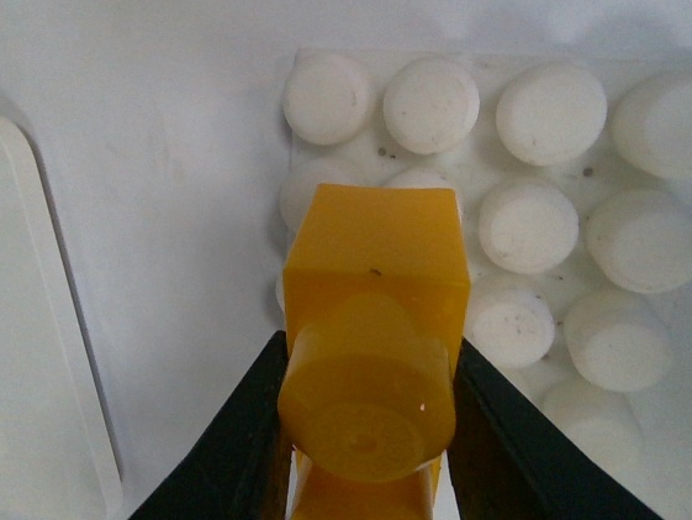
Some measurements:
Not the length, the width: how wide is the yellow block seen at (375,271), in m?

0.030 metres

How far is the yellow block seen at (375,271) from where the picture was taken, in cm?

8.2 centimetres

